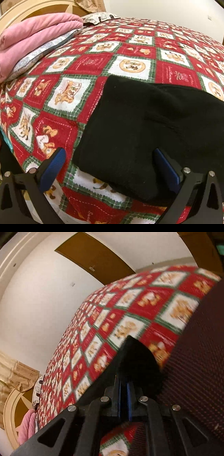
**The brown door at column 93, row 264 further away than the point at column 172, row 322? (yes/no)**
Yes.

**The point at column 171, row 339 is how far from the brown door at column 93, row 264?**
2.71 m.

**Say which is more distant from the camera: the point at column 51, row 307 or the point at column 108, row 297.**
The point at column 51, row 307.

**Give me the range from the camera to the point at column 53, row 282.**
1.85 m.

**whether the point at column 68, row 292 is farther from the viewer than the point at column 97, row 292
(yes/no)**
Yes.

